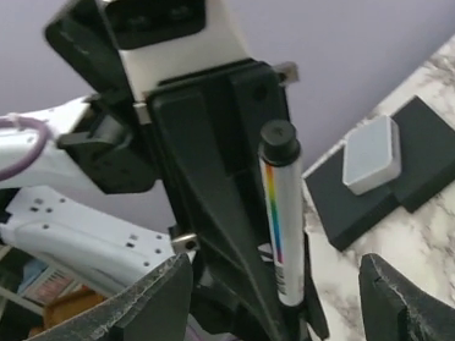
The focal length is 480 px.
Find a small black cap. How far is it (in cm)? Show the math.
Location: (279, 148)
Opposite edges: (280, 120), (280, 165)
Size in the image = 165 - 120 = 45 px
Physical size ≈ 1.1 cm
Distance from the camera = focal length * physical size / size in the image = 480 * 1.1 / 45 = 11.7 cm
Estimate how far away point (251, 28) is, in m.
0.688
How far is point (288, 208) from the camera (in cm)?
13.4
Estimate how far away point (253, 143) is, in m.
0.220
